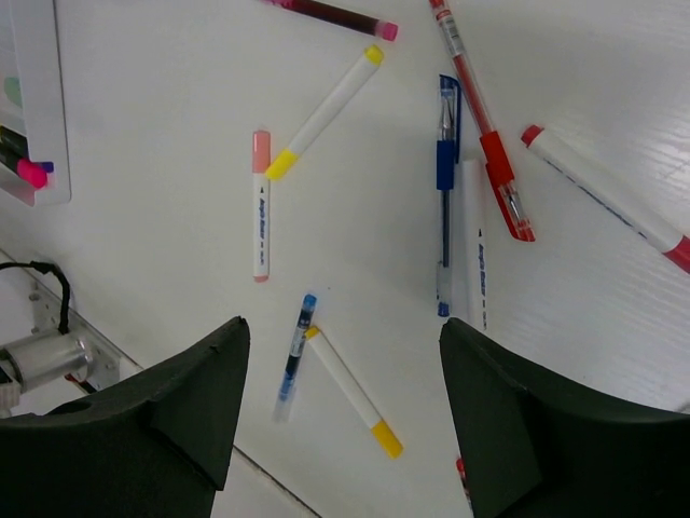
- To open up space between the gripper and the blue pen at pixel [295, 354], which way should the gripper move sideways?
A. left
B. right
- B.
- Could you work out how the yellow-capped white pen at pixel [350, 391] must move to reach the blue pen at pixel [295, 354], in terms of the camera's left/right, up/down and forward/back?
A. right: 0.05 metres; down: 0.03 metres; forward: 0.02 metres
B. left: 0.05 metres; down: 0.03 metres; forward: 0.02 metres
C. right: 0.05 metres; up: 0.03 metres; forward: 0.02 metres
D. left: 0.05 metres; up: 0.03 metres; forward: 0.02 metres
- D.
